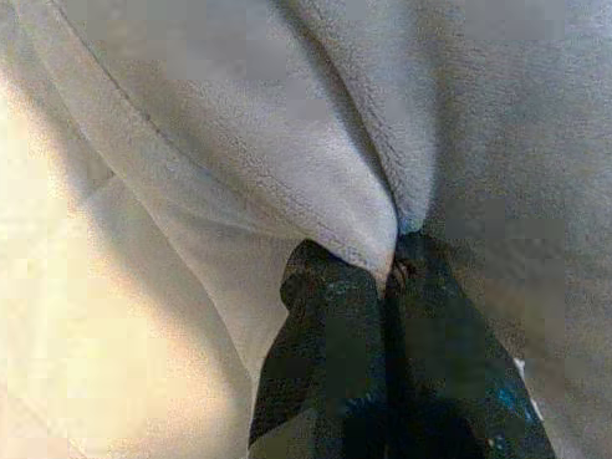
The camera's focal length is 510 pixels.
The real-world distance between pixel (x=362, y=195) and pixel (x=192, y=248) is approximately 2 inches.
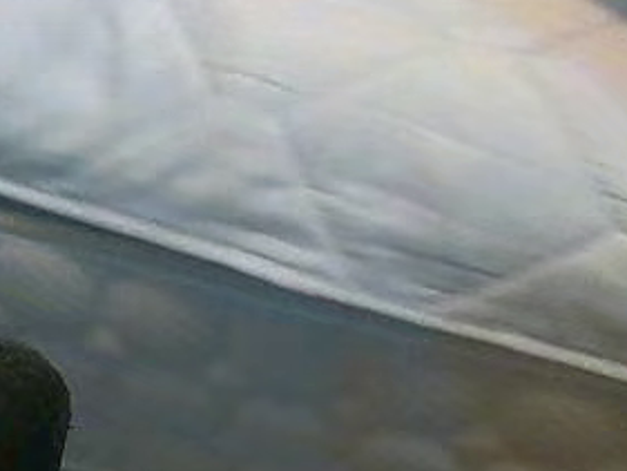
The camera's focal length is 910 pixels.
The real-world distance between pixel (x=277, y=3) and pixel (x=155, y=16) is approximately 2 inches.
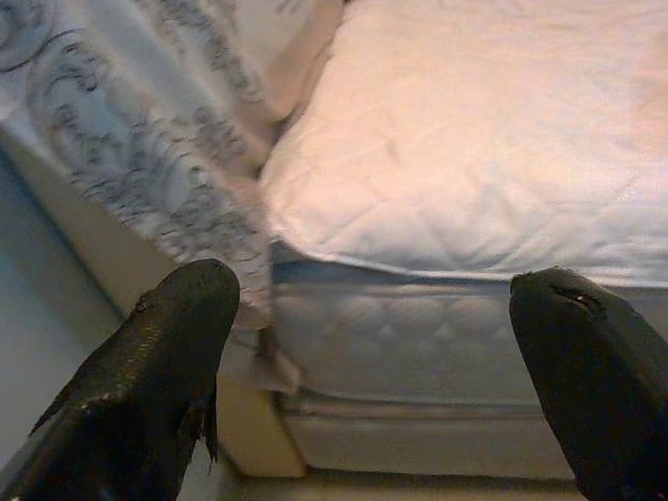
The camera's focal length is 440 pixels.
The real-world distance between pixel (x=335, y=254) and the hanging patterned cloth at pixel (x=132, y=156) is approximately 9 inches.
